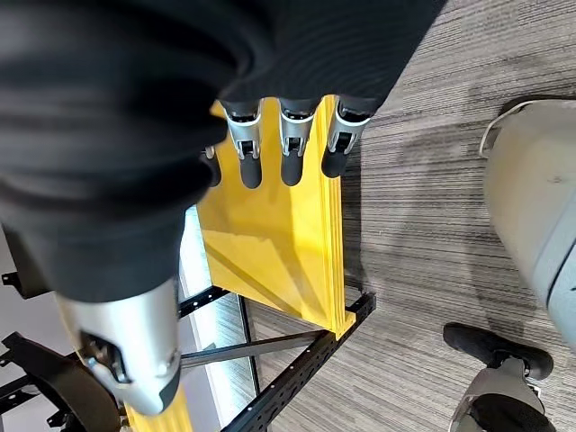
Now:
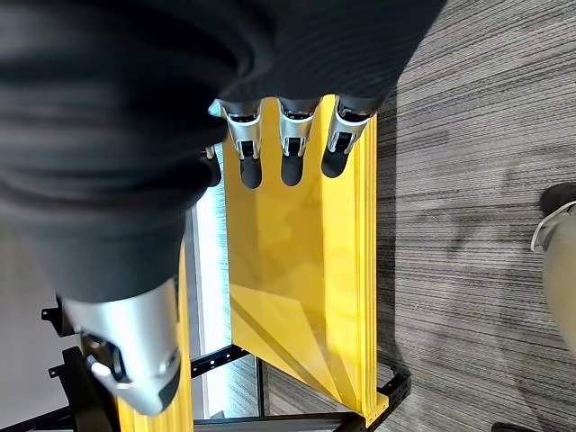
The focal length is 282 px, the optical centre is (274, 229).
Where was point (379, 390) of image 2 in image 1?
[347, 308]
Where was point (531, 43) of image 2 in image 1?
out of view
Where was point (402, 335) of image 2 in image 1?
[368, 259]
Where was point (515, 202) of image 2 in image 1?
[474, 119]
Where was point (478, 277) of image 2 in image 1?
[436, 199]
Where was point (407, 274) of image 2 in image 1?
[372, 202]
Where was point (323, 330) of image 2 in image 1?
[294, 263]
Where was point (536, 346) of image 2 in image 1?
[485, 257]
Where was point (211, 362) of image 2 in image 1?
[195, 303]
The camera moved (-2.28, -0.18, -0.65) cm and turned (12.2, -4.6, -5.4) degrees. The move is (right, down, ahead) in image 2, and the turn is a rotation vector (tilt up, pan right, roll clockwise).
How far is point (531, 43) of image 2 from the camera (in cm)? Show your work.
Same point in image 1: out of view, so can't triangulate
Depth by eye: about 46.2 cm
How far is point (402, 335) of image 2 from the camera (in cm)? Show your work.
Same point in image 1: (368, 259)
Lens distortion: small
Without the rotation = (368, 259) rotated by (-12.2, 4.6, 5.4) degrees = (393, 335)
Parallax in x = 393 - 402 = -9 px, too small to triangulate
Depth by eye: about 64.1 cm
